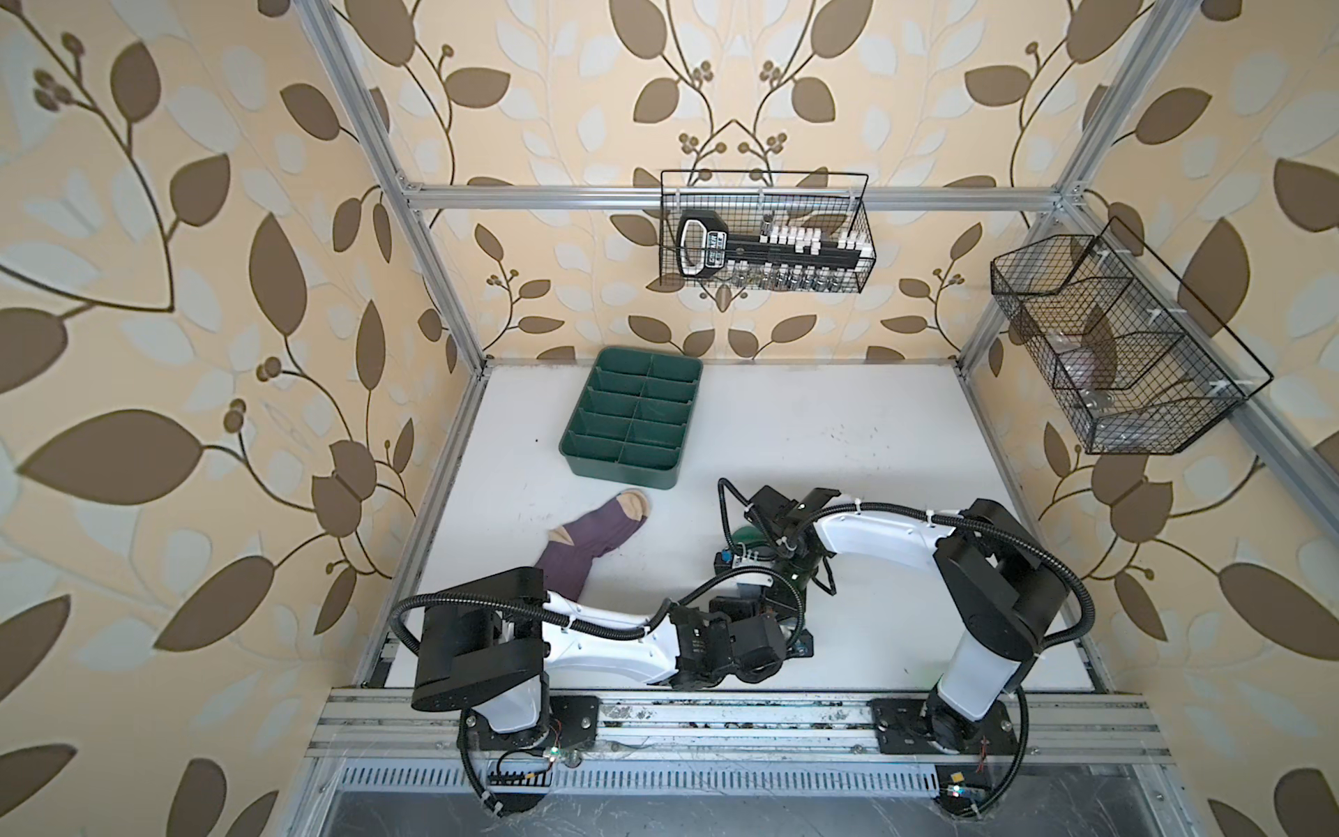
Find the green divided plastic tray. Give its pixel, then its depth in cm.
(630, 418), 103.8 cm
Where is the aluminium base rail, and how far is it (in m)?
(360, 746), 0.736 m
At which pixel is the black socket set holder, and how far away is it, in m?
(778, 256), 0.847 m
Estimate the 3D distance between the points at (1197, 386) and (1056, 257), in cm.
39.0
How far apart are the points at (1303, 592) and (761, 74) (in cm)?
95.6
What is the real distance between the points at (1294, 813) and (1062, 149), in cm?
96.0
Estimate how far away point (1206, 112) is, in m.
0.69
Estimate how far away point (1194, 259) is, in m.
0.70
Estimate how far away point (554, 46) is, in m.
0.77
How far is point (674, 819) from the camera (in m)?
0.68
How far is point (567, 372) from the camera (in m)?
1.22
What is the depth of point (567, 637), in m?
0.47
